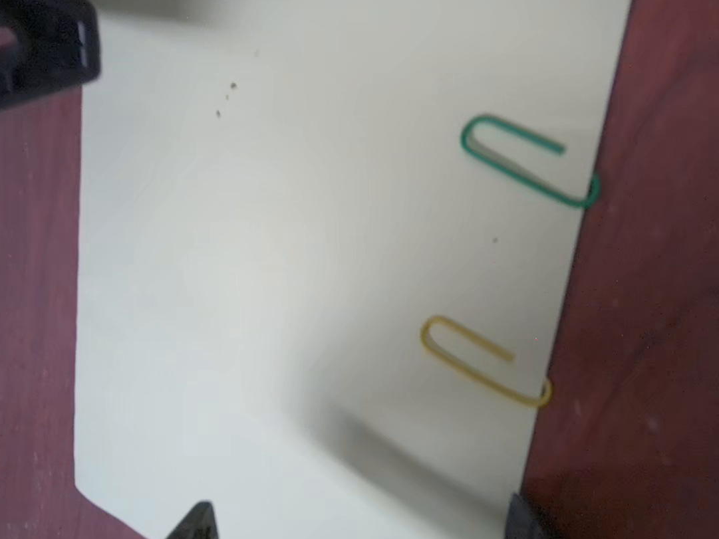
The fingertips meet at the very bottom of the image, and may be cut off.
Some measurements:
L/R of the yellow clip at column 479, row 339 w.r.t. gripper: right
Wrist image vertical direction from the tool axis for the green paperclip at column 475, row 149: up
